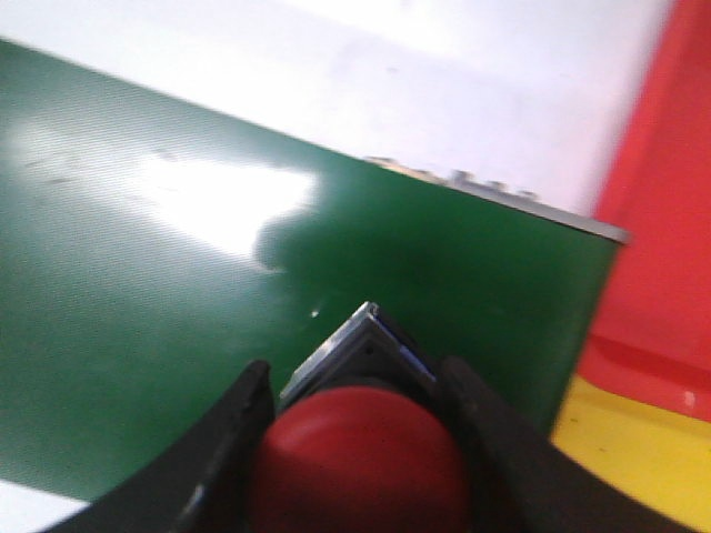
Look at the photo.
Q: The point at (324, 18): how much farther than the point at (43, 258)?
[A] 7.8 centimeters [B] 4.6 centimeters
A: A
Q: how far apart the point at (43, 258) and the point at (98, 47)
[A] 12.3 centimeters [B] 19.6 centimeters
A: A
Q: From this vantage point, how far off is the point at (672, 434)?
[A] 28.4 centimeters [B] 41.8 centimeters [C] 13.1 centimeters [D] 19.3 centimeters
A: A
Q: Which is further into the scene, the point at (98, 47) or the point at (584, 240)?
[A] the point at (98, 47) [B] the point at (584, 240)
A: A
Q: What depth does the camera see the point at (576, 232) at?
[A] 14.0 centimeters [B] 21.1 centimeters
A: B
